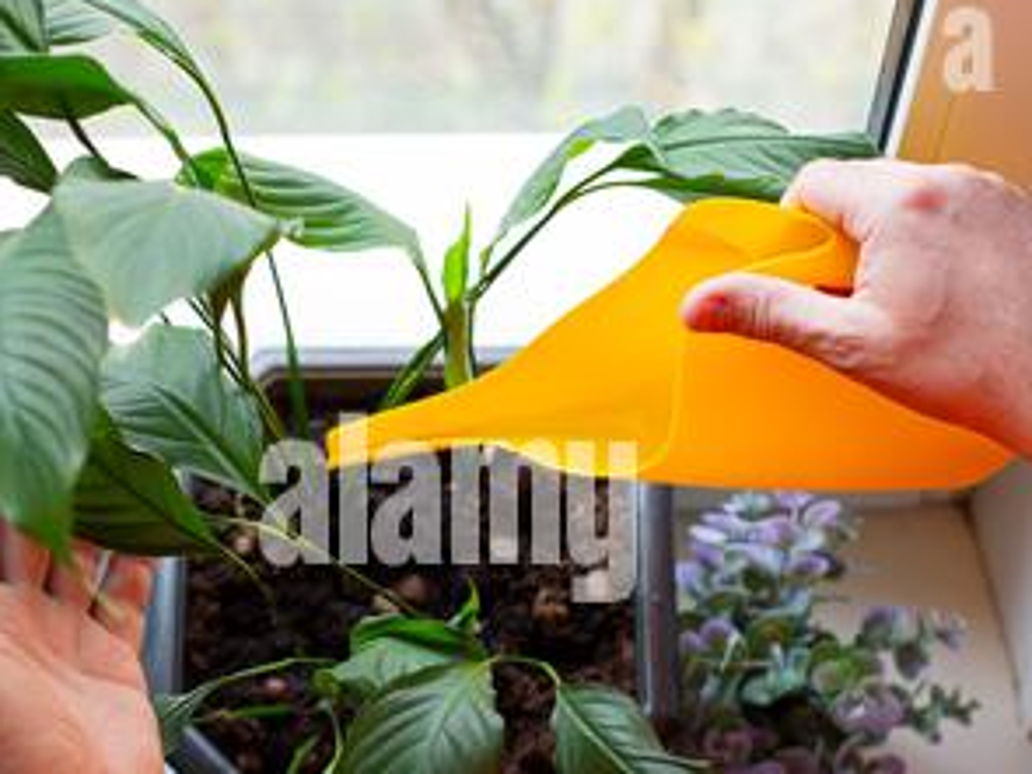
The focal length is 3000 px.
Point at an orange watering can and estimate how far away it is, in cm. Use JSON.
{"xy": [687, 383], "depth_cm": 119.0}
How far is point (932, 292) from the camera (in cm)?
115.2
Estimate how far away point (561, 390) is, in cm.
121.5
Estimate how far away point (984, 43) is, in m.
1.320
